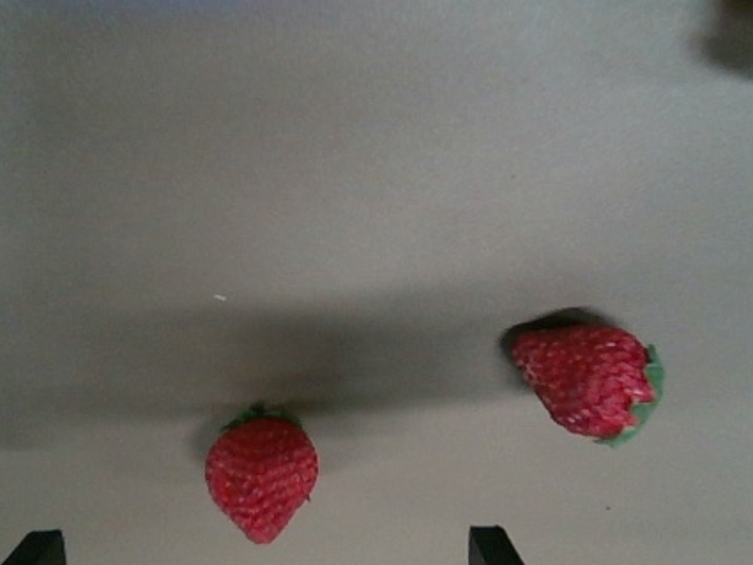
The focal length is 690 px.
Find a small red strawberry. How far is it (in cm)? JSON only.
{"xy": [264, 458], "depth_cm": 18.7}
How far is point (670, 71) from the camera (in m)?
0.150
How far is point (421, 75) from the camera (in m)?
0.149
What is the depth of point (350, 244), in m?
0.171
